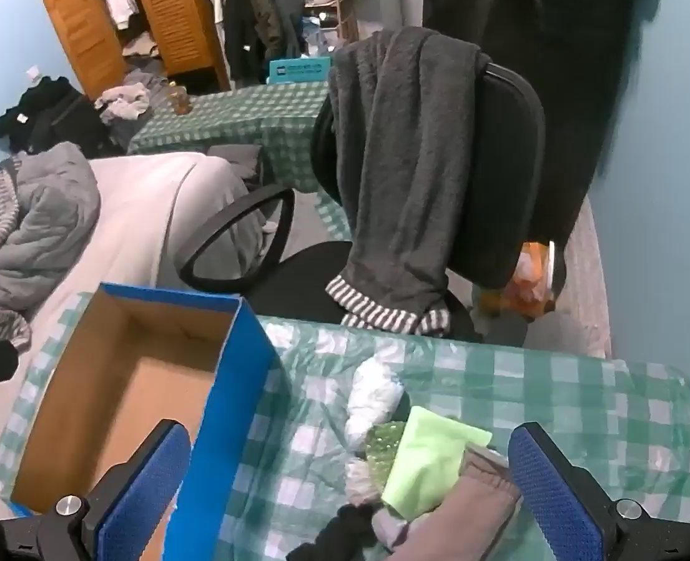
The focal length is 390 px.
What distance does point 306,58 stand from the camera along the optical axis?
1804 mm

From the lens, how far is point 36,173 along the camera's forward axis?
3.420 feet

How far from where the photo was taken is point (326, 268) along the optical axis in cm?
82.6

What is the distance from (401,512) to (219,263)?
45.83 inches

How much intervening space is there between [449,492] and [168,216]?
1.101 m

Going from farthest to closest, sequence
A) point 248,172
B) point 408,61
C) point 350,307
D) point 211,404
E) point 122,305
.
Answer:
point 248,172 > point 350,307 > point 408,61 > point 122,305 > point 211,404

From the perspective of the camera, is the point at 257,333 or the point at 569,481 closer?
the point at 569,481

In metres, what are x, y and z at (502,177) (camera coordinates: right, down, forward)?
(0.227, -0.154, 0.515)

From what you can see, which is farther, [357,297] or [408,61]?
[357,297]

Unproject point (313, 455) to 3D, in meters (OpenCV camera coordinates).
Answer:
(-0.033, 0.181, 0.373)

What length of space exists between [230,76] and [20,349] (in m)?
1.939

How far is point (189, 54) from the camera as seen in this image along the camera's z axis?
200.4 cm

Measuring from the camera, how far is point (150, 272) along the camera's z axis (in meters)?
1.024

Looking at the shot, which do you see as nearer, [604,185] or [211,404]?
[211,404]

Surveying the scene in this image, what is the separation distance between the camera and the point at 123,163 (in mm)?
1373

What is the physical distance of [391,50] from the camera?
0.541 m

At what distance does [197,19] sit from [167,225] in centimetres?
159.2

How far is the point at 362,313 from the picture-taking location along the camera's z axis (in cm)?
72.3

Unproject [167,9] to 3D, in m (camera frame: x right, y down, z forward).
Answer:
(-1.059, -1.673, 1.728)

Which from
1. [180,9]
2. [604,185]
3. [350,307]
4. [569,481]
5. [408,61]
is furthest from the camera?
[180,9]

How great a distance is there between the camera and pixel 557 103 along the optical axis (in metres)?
0.782

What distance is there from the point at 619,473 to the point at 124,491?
447 mm

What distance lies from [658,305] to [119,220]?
4.710ft
